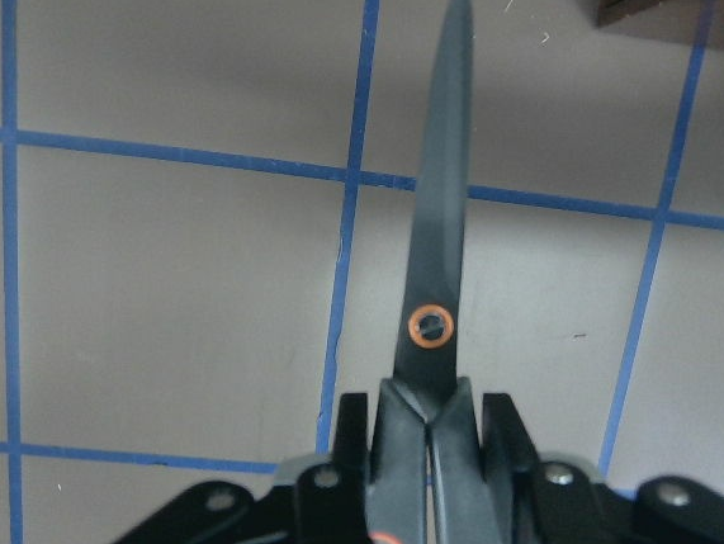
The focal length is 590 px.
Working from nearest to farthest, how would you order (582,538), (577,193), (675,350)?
(582,538), (577,193), (675,350)

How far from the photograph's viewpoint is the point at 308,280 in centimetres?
44.4

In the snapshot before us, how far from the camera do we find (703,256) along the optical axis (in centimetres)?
45.1

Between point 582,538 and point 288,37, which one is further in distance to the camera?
point 288,37

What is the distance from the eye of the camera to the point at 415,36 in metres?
0.40

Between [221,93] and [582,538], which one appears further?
[221,93]

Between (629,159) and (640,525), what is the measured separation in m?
0.38

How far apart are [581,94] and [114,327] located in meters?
0.38

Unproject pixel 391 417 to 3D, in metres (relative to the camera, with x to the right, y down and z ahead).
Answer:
(0.007, 0.035, 0.143)

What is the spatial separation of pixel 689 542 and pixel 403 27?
1.228 ft

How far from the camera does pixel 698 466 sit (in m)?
0.50

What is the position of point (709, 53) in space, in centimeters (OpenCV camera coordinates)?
(25.1, -15.8, 41.5)

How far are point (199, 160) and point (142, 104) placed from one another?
5.2 cm

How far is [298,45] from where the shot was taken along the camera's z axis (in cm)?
40.3

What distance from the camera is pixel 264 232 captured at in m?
0.43

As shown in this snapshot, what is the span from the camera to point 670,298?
1.504 feet

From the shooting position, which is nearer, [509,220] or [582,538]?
[582,538]

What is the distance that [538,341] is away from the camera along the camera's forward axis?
0.46m

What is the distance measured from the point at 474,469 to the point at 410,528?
2.0 cm

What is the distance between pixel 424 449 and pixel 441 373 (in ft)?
0.06

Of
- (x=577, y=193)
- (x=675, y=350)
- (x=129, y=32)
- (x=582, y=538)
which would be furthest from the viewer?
(x=675, y=350)

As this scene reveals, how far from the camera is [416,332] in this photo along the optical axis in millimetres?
147

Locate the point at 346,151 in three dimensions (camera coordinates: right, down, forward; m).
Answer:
(-0.011, -0.086, 0.421)
